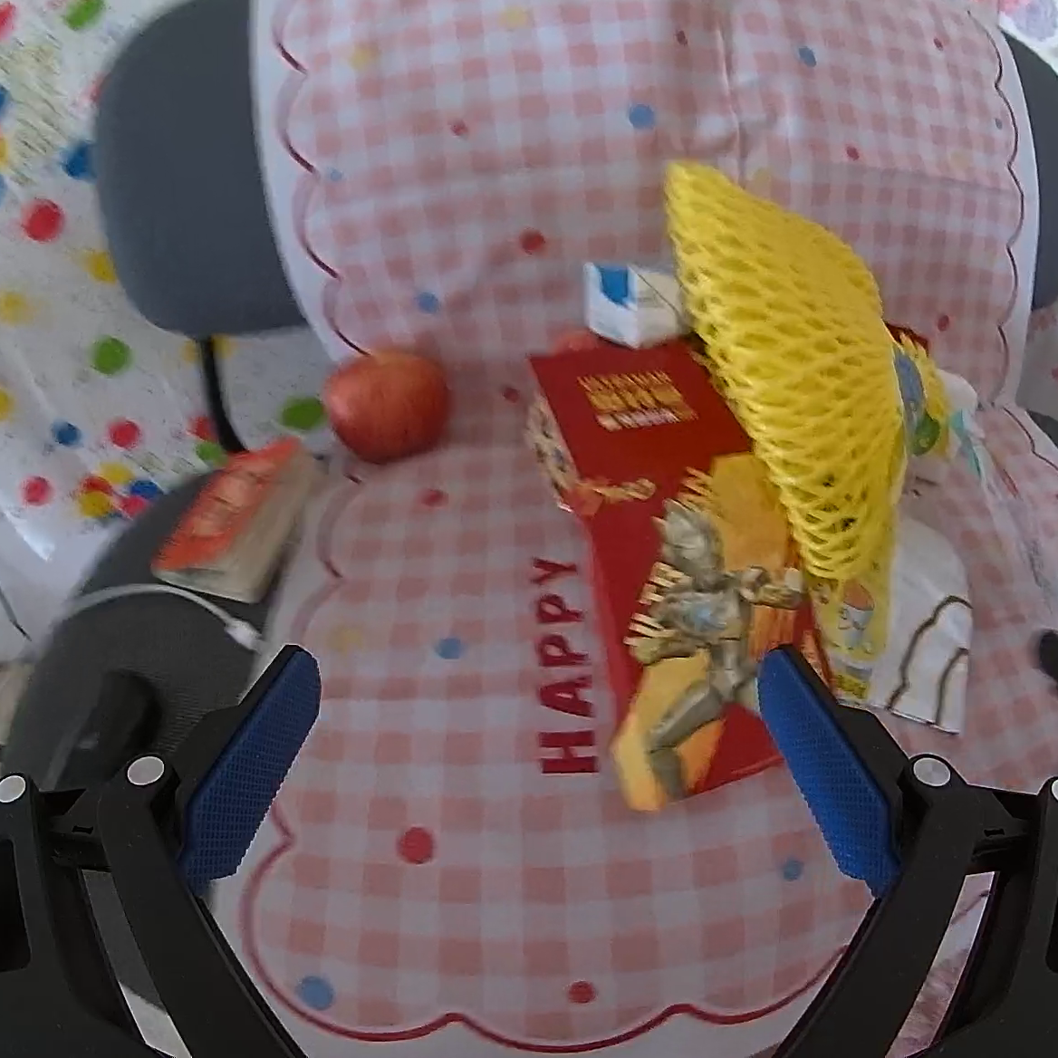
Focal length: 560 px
Operator: the red apple at [388, 401] how wide
A) 24.7 cm
B) 7.9 cm
C) 14.0 cm
D) 4.5 cm
Robot: B
Operator: What's the distance to the red apple at [388, 401] from the camera position?
A) 253.0 cm
B) 127.7 cm
C) 64.4 cm
D) 32.5 cm
Robot: D
Operator: How far does the red apple at [388, 401] sit from the book at [226, 544]?
A) 21.4 cm
B) 12.7 cm
C) 35.8 cm
D) 60.1 cm
Robot: B
